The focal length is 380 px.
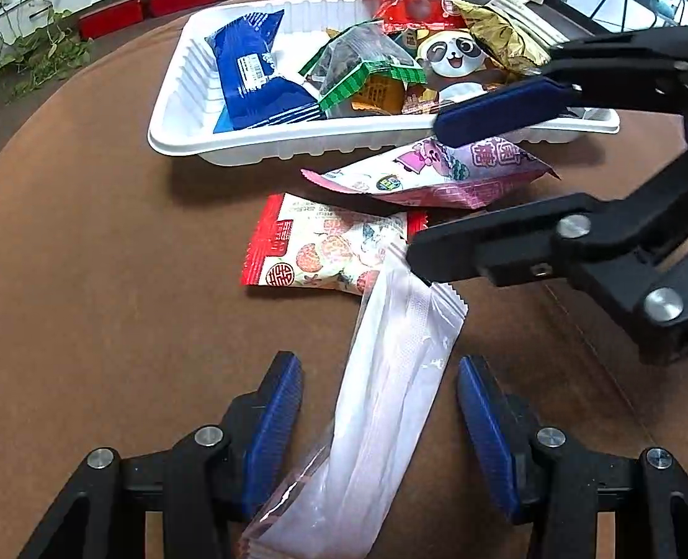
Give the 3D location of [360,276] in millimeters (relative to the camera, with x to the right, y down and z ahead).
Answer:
(6, -1, 145)

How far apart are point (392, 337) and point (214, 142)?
113 millimetres

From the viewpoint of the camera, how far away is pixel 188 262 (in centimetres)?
15.8

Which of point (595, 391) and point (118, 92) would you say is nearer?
point (595, 391)

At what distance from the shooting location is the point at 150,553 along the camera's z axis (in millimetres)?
97

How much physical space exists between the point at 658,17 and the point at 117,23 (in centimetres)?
343.8

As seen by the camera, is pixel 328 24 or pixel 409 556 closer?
pixel 409 556

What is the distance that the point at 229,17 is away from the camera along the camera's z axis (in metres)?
0.266

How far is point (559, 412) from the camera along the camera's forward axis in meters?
0.125

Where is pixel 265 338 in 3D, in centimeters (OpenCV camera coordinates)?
(-3.0, 2.2, 14.1)

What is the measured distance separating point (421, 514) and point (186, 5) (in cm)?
254.3

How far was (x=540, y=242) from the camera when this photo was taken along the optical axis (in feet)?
0.258

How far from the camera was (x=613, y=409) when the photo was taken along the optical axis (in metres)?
0.123

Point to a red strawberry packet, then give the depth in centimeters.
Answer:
(323,253), 15.2 centimeters

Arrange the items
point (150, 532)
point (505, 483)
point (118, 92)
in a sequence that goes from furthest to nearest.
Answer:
1. point (118, 92)
2. point (150, 532)
3. point (505, 483)

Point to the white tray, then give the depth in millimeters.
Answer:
(267, 147), 168 millimeters

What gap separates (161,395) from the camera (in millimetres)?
126

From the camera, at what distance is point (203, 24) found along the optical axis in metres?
0.257

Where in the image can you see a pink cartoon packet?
(441, 175)

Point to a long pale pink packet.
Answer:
[379, 408]

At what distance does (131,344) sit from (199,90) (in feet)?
0.561
